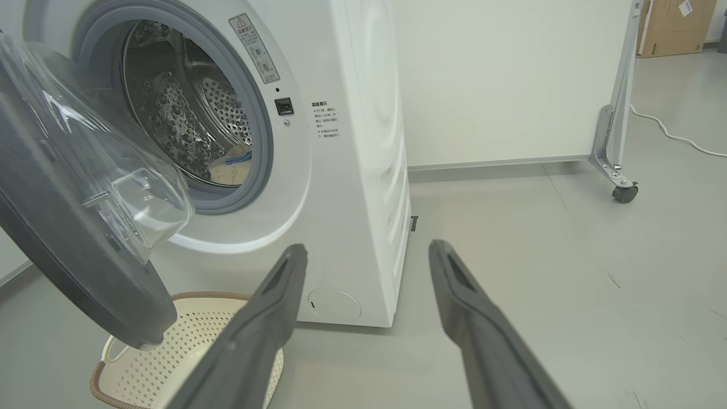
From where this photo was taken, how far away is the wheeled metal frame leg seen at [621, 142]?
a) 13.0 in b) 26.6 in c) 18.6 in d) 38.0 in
d
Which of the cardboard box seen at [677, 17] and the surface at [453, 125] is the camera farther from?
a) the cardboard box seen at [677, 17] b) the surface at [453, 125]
a
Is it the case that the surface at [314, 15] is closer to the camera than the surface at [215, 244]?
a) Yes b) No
a
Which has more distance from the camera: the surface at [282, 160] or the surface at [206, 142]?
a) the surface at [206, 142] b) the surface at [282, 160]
a
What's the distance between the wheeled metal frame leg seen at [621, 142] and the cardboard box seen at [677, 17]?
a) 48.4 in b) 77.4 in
b
